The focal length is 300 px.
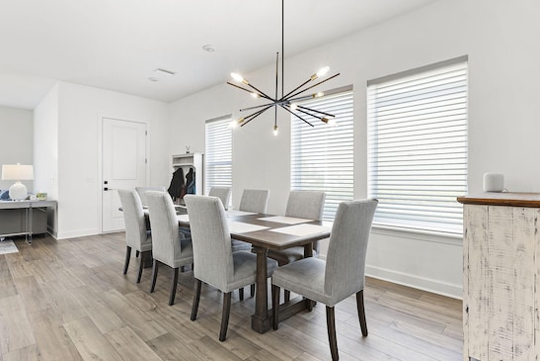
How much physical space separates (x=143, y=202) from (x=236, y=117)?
1.99 metres

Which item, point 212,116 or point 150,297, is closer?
point 150,297

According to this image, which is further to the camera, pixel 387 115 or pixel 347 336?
pixel 387 115

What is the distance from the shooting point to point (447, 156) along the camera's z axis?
9.49 feet

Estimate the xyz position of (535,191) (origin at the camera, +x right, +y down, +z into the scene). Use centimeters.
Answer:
(211, 9, 239)

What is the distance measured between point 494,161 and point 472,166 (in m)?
0.16

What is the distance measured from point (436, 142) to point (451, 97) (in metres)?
0.44

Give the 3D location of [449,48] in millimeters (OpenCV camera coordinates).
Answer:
(1676, -1223, 2830)

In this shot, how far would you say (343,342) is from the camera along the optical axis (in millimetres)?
2035

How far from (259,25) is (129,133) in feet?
13.1

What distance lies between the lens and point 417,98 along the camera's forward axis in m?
3.10

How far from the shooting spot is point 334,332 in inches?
72.6

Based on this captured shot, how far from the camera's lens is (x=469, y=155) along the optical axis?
2.72 m

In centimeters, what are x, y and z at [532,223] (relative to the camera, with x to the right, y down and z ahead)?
(132, 21, 151)

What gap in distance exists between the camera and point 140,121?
629 cm

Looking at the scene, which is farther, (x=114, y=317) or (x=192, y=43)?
(x=192, y=43)

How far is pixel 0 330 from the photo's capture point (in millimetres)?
2160

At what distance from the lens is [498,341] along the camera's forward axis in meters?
1.60

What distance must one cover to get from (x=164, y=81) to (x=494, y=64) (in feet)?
15.3

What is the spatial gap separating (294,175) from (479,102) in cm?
221

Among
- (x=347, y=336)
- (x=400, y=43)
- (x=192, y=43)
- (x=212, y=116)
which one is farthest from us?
(x=212, y=116)

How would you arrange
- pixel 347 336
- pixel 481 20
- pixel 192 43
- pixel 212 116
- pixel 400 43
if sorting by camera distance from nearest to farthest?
pixel 347 336, pixel 481 20, pixel 400 43, pixel 192 43, pixel 212 116

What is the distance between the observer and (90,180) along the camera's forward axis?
220 inches
